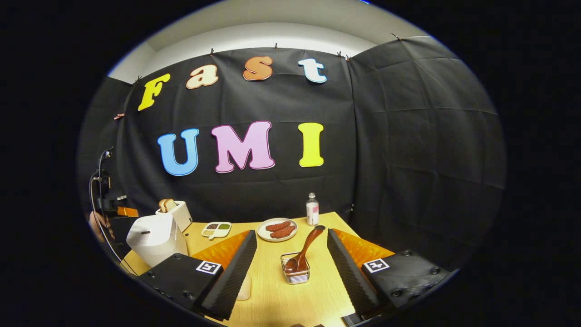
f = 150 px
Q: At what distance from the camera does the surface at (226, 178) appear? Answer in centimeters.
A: 80.3
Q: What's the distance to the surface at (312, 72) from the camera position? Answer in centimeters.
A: 85.1
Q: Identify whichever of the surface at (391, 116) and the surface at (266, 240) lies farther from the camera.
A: surface at (391, 116)
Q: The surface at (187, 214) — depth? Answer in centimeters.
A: 67.6
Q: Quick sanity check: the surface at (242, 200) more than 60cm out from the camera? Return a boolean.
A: True
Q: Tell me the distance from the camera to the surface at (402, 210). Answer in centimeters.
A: 64.9
